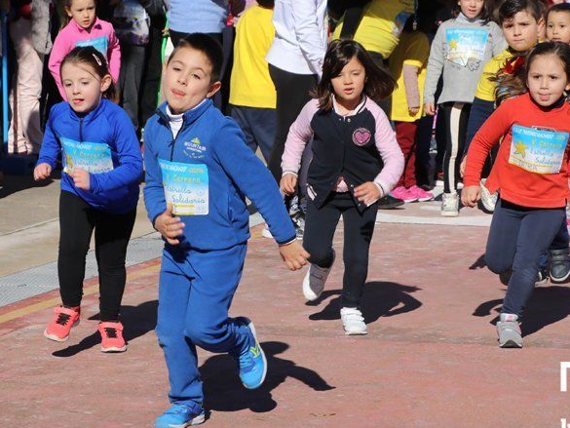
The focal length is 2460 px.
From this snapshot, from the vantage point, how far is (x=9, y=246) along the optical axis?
56.5ft

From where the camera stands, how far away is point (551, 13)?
17210 mm

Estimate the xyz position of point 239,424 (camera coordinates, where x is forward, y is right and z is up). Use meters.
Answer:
(10.25, -0.19, -0.88)

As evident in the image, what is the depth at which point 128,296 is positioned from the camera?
1477cm

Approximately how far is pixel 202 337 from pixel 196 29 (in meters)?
10.1

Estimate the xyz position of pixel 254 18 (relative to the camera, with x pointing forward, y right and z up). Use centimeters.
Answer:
(1909, -23, 152)

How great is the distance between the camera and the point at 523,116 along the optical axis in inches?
522

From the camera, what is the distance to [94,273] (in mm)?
15878

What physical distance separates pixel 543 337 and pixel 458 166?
761 cm

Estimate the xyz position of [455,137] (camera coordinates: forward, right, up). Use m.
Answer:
(20.52, 1.42, 0.63)

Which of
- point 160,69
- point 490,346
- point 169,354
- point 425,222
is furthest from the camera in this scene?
point 160,69

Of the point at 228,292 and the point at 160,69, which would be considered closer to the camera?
the point at 228,292

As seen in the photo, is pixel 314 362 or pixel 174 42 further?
pixel 174 42

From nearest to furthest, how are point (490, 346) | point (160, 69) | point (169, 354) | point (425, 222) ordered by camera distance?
point (169, 354), point (490, 346), point (425, 222), point (160, 69)

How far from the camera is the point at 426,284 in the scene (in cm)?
1536

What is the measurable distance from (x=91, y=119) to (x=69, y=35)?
26.1ft

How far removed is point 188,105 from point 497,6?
10084mm

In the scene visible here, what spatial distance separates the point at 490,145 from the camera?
1339 cm

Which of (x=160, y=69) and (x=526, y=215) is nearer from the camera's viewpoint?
(x=526, y=215)

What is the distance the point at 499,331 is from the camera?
12723mm

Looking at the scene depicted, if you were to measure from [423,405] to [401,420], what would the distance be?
434 millimetres

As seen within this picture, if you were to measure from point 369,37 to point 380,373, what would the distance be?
27.7 feet

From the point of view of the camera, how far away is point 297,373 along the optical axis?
11.7 metres
